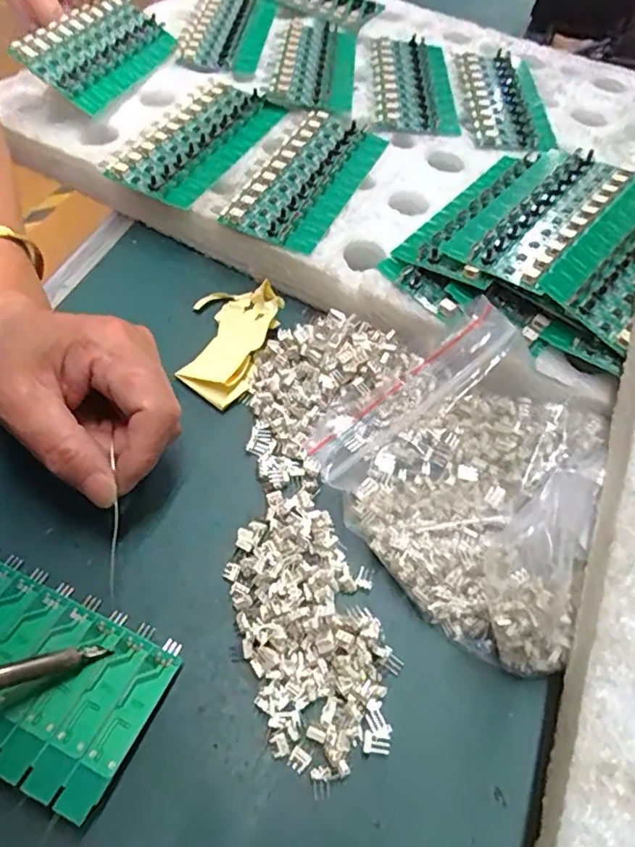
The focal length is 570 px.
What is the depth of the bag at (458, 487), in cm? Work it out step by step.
Endpoints: (335, 405), (561, 669)
Actual size ≈ 16.8 cm
Apparent size = √((561 - 335)² + (669 - 405)²) = 348 px
Distance from the camera = focal length × actual size / apparent size = 570 × 16.8 / 348 = 27.5 cm
